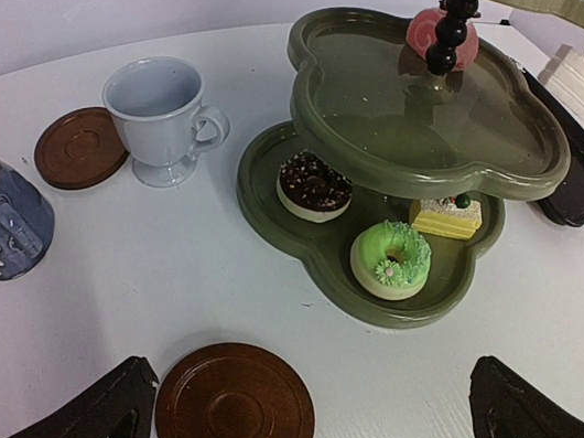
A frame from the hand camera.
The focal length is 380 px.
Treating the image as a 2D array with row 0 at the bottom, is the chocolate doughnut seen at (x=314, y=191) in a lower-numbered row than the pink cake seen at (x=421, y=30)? Yes
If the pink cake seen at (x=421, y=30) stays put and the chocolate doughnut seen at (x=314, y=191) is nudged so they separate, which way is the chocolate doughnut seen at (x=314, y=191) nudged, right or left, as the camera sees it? Left
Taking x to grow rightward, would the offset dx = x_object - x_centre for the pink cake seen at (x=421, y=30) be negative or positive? Positive
